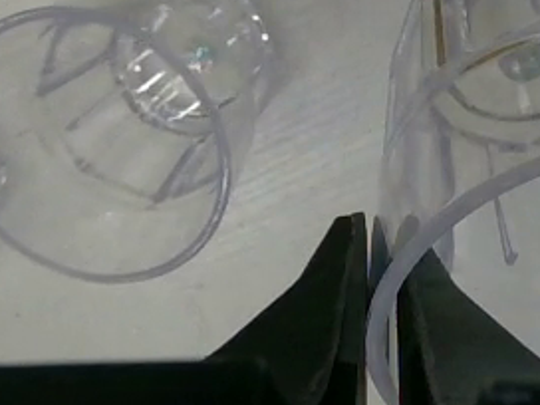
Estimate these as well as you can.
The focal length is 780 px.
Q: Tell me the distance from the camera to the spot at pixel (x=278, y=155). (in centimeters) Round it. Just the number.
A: 31
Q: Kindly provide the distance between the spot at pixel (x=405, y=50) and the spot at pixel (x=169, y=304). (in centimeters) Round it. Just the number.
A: 16
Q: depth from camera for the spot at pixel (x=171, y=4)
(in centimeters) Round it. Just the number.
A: 29
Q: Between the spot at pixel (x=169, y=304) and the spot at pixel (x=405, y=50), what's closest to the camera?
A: spot at pixel (x=405, y=50)
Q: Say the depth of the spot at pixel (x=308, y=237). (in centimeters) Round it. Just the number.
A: 33
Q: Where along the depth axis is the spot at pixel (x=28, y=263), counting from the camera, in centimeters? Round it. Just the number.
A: 37
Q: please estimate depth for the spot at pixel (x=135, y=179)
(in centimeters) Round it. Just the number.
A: 33
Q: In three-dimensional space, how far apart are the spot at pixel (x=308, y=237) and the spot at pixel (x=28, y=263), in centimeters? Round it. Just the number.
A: 13
